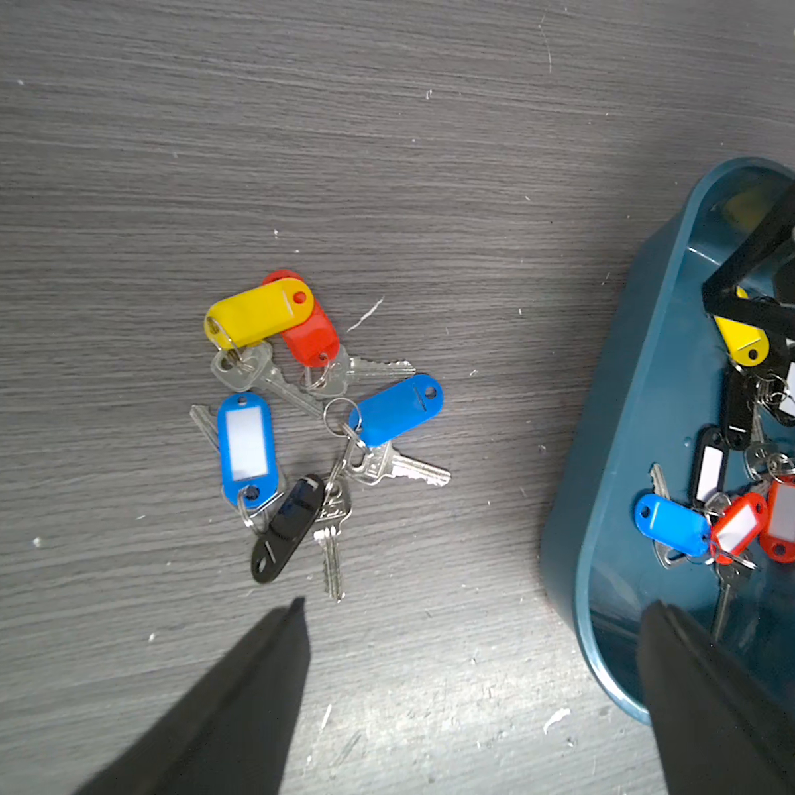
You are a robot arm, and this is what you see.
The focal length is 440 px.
Would shifting the black-tagged key @ column 292, row 520 to the left, in the camera's view, reduce its clearance from the red tag @ column 792, row 498?
Answer: No
Suppose the red tag @ column 792, row 498 is moved to where the black-tagged key @ column 292, row 520 now sits. Which way does it go in the image, left or right?
Answer: Left
